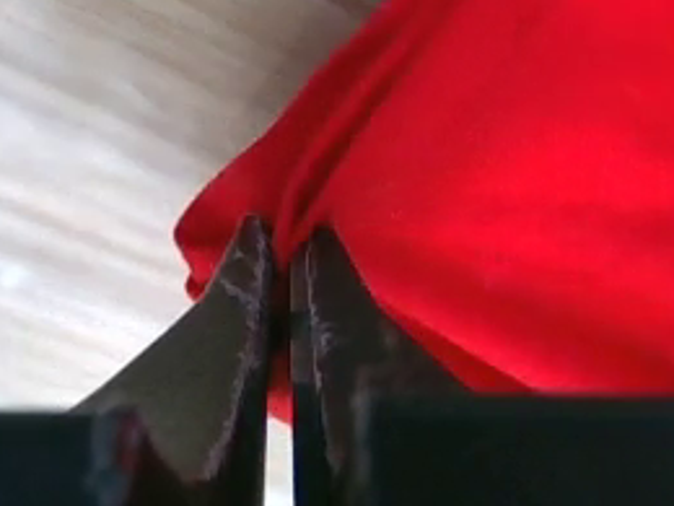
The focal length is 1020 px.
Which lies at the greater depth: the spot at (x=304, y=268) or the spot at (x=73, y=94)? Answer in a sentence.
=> Of the spot at (x=304, y=268) and the spot at (x=73, y=94), the one with the larger depth is the spot at (x=73, y=94).
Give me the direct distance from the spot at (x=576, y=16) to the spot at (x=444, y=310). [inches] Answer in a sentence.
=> As the crow flies, the spot at (x=576, y=16) to the spot at (x=444, y=310) is 2 inches.
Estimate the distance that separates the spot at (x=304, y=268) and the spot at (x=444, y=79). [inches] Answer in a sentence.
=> The spot at (x=444, y=79) lies at a distance from the spot at (x=304, y=268) of about 2 inches.
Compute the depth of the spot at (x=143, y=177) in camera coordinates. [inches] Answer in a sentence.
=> The spot at (x=143, y=177) appears at a camera distance of 7 inches.
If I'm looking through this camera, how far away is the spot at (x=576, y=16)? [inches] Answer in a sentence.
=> The camera is separated from the spot at (x=576, y=16) by 7 inches.
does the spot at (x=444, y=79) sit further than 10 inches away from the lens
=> no
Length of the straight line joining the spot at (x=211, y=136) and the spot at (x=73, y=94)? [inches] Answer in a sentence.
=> The 3D distance between the spot at (x=211, y=136) and the spot at (x=73, y=94) comes to 1 inch.
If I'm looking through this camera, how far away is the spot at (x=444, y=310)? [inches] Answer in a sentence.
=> Measured from the camera, the spot at (x=444, y=310) is 7 inches away.
